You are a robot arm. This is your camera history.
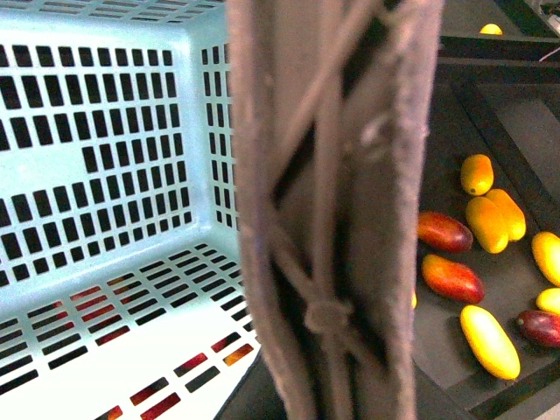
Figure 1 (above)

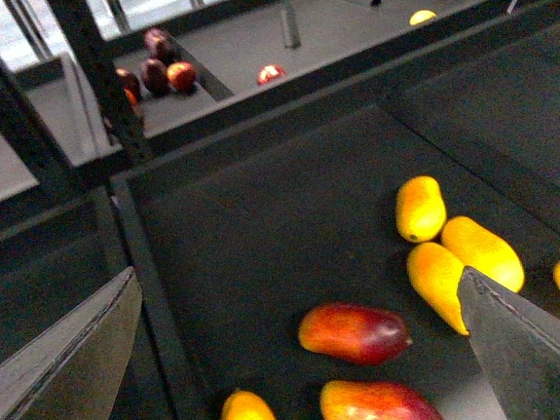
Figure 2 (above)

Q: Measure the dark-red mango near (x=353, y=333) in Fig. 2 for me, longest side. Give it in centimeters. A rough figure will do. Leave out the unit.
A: 12
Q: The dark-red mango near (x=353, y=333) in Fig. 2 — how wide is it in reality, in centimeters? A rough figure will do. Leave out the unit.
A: 6
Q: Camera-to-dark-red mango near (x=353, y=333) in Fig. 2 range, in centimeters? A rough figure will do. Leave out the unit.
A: 42
